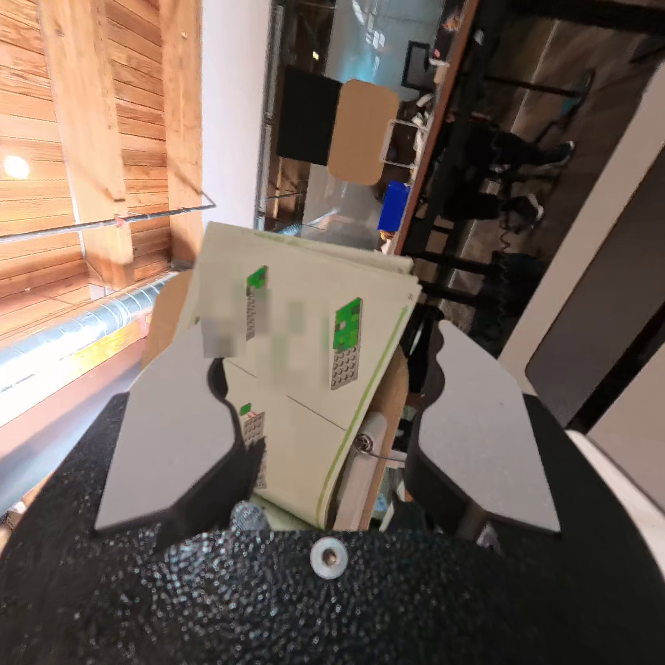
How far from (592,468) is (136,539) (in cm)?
9.2

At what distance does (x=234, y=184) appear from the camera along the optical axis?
358.6cm

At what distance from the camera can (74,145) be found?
2.389 metres

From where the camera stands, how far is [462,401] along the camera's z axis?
8.5cm

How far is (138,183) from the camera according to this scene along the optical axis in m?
3.209

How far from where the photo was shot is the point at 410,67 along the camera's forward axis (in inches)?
79.77

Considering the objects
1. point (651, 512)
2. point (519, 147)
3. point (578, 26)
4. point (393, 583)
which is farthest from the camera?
point (578, 26)

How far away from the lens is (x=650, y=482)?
186 mm

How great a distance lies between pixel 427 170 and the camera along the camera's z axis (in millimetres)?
1371

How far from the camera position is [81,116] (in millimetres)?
2301

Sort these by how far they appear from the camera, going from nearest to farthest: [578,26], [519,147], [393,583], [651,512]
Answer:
1. [393,583]
2. [651,512]
3. [519,147]
4. [578,26]

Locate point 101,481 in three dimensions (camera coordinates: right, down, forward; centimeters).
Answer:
(-4.7, 3.1, 6.2)

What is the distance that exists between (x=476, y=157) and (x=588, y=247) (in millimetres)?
1252

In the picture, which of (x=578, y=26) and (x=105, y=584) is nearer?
(x=105, y=584)

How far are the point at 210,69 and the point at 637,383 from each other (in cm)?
420.4

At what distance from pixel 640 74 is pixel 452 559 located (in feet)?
7.337

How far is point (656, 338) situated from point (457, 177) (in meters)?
1.421

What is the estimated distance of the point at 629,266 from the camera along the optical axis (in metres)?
0.248

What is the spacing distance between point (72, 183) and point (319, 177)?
2227 mm

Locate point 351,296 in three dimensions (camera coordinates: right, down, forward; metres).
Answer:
(0.012, -0.023, 0.207)

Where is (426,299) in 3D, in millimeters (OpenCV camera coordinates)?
(996, -351, 3389)

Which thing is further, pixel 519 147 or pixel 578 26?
pixel 578 26

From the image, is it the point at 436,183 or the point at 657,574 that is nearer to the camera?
the point at 657,574
